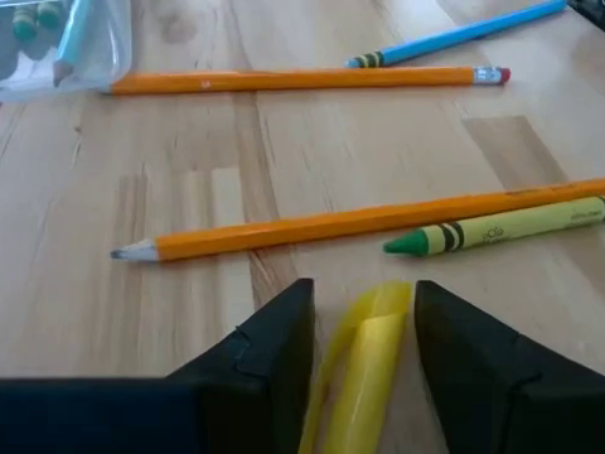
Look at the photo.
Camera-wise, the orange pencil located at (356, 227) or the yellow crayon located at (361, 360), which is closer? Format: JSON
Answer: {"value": "yellow crayon"}
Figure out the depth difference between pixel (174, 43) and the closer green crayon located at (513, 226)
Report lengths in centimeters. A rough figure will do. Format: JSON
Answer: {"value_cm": 7}
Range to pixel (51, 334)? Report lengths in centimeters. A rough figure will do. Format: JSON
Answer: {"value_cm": 10}
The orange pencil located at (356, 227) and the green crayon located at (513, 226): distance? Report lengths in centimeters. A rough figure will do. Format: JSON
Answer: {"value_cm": 5}
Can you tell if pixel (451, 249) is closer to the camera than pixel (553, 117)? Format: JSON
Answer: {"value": true}
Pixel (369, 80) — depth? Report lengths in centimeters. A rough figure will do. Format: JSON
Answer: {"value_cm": 18}
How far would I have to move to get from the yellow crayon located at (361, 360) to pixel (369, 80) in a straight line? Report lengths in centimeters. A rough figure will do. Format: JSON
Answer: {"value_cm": 13}
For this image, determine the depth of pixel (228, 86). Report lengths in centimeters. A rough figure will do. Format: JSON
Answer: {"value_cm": 17}
